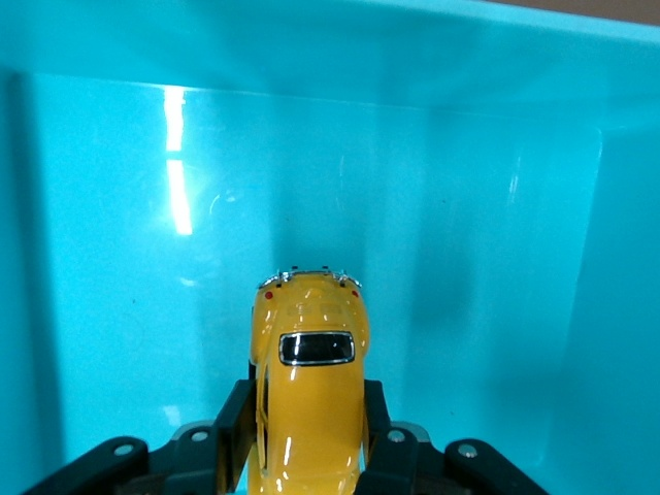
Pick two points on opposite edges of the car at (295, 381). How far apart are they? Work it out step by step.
Actual size ≈ 3.9 cm
Endpoints: (256, 381), (363, 383)
Apparent size = sqrt((363 - 256)^2 + (383 - 381)^2) = 107 px
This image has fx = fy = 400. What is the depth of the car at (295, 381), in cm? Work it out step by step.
Depth = focal length * actual size / apparent size = 400 * 3.9 / 107 = 14.6 cm
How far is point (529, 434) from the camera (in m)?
0.260
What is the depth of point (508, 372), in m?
0.247
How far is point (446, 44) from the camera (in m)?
0.122
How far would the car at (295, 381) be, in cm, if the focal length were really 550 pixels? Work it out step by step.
Depth = focal length * actual size / apparent size = 550 * 3.9 / 107 = 20.0 cm
